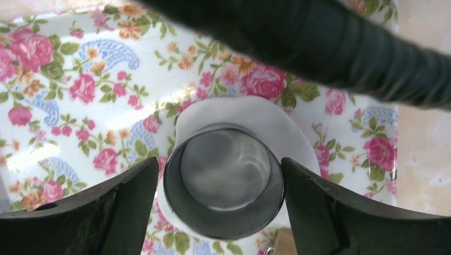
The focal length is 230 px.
The floral tray at pixel (105, 70) is at a depth of one hundred fifty-seven millimetres.
The left/right displacement of the floral tray at pixel (105, 70) relative to the tool tip is seventy-eight millimetres to the left.
